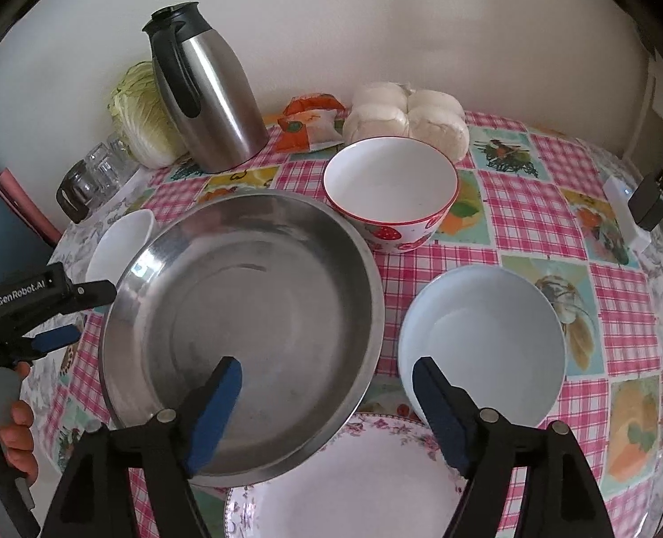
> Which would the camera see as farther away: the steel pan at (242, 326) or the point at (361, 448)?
The steel pan at (242, 326)
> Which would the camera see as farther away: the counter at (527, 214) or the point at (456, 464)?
The counter at (527, 214)
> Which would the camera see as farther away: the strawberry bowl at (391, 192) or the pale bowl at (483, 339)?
The strawberry bowl
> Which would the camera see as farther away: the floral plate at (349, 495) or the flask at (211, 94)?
The flask
